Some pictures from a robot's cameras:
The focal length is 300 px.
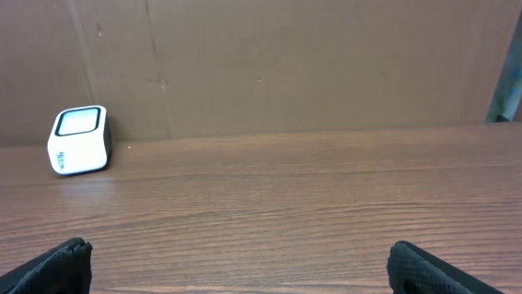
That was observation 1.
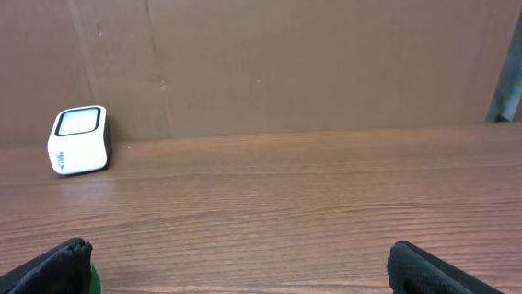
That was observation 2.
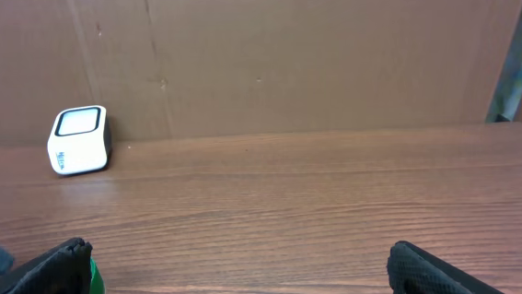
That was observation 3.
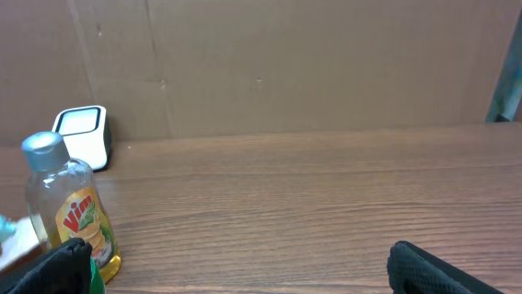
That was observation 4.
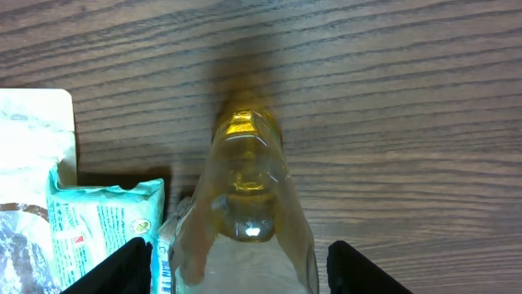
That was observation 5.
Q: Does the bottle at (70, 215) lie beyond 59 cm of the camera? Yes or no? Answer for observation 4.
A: no
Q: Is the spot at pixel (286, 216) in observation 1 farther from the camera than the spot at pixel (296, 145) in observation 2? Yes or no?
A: no
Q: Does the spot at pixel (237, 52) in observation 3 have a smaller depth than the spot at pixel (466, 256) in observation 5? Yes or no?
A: no
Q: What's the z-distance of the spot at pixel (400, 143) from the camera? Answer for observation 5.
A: 20.5 cm
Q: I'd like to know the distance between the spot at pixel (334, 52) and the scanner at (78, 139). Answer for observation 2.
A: 48.8 cm
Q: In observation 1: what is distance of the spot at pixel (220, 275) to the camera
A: 31.2 cm
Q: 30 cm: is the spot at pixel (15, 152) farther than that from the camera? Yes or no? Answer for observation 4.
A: yes
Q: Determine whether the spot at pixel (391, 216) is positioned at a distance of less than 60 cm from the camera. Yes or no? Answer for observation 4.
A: yes
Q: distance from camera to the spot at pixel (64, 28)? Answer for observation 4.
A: 53.3 cm
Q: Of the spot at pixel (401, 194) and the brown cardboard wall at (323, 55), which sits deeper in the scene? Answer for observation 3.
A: the brown cardboard wall at (323, 55)
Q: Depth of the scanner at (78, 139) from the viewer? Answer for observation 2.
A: 49.3 cm
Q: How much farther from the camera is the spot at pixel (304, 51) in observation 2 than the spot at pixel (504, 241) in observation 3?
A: 22.7 cm
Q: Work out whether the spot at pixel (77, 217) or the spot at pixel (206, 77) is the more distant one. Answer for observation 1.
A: the spot at pixel (206, 77)
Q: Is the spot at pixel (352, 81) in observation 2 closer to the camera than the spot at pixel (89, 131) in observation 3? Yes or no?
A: no
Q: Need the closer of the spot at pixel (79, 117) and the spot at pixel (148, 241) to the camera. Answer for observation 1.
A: the spot at pixel (148, 241)
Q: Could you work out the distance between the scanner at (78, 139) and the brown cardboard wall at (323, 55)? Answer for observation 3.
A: 46.6 cm
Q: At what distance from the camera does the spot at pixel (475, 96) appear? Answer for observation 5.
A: 19.6 cm
